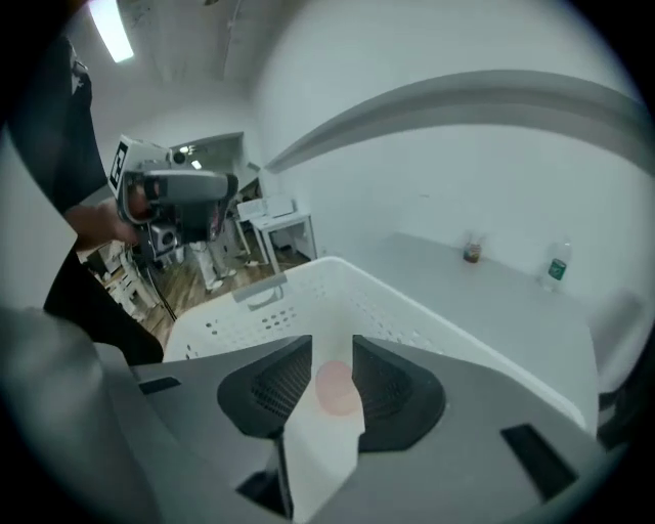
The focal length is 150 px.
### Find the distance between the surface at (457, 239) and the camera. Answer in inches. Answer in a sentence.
From the viewpoint of this photo, the surface at (457, 239) is 24.3 in away.

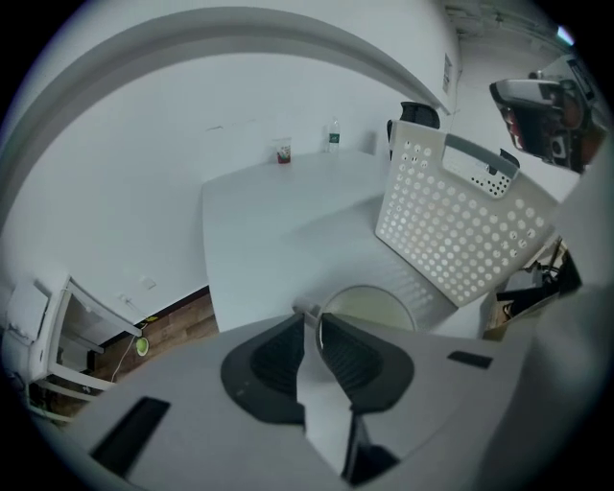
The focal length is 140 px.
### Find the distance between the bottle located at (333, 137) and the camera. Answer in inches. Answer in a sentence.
From the viewpoint of this photo, the bottle located at (333, 137) is 30.7 in away.

